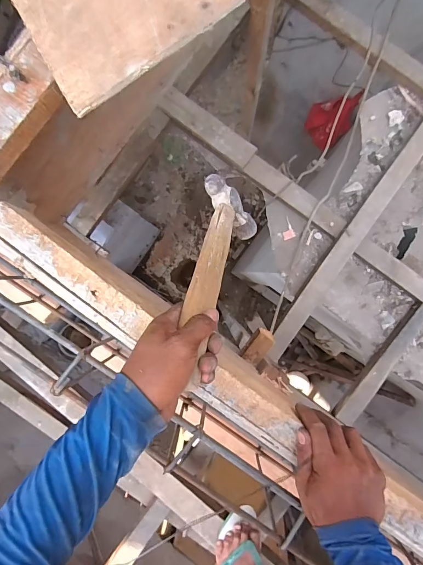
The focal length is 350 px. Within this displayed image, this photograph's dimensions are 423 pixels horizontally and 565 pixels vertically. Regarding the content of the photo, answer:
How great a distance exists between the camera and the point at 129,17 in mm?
361

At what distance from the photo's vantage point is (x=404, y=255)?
1106 millimetres

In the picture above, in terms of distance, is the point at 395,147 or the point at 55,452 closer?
the point at 55,452

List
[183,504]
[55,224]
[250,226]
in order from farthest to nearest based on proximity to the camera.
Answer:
[183,504] > [55,224] > [250,226]

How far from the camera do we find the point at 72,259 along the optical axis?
413 millimetres

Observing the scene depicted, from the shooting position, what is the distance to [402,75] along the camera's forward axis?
101.8cm

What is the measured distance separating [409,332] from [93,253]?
937mm

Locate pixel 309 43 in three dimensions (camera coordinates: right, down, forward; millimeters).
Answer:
(601, -1467, 2121)

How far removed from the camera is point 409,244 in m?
1.10

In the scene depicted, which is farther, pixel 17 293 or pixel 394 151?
pixel 394 151

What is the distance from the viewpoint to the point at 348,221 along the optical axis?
3.381 feet

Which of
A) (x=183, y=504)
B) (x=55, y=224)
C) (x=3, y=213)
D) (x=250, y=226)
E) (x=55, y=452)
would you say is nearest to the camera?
(x=55, y=452)

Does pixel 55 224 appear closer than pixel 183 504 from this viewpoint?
Yes

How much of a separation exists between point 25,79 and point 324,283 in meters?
0.86

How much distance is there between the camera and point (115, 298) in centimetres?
41.5

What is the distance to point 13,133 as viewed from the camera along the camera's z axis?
39.6cm

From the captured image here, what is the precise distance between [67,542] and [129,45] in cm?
45.6

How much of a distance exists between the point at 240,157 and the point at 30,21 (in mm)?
703

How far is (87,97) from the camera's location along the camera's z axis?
1.219 ft

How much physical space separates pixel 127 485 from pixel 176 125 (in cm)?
110.2

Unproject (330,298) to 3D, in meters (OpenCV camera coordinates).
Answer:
(0.376, 0.051, 1.090)

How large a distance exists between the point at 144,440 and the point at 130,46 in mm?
387

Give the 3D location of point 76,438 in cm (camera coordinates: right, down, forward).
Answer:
(-10.6, 12.2, 27.1)
